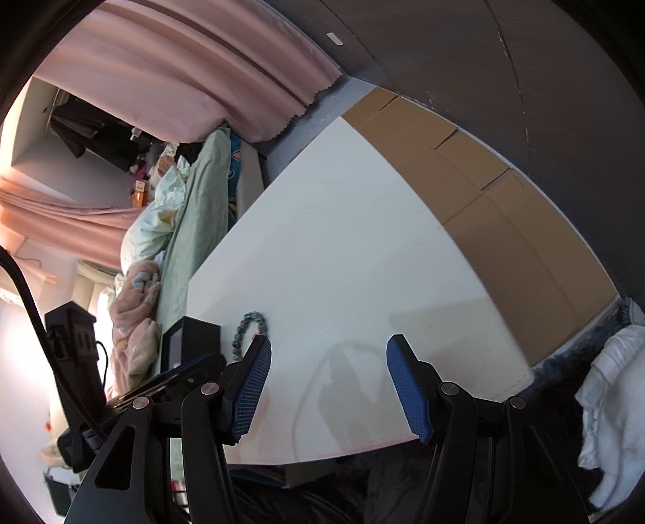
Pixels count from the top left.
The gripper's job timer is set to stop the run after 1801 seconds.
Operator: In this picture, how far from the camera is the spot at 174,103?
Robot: 972 millimeters
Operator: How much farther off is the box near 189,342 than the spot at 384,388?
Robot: 128 millimeters
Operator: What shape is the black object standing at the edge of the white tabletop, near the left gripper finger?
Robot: Boxy, with flat sides
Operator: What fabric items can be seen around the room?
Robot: Curtains, bedding, clothes and a white cloth
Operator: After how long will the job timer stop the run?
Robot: The job timer will stop the run after 1801 seconds.
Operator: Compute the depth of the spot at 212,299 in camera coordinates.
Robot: 367 millimeters
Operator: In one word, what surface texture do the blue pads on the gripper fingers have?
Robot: Ridged
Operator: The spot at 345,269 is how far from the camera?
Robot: 205 millimeters
